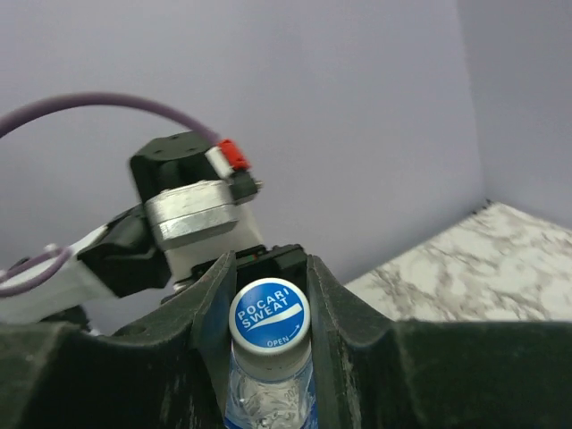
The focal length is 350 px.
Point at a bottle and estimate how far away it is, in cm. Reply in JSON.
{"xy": [271, 377], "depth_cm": 11.9}
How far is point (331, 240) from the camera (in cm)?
81.0
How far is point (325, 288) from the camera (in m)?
0.102
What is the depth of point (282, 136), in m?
0.687
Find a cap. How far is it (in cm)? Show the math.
Position in the image: (269, 317)
Endpoints: (268, 278), (271, 380)
Size in the image = sqrt((271 - 268)^2 + (380 - 278)^2) = 102 px
Actual size ≈ 3.4 cm
Distance from the camera = focal length * actual size / size in the image = 350 * 3.4 / 102 = 11.7 cm
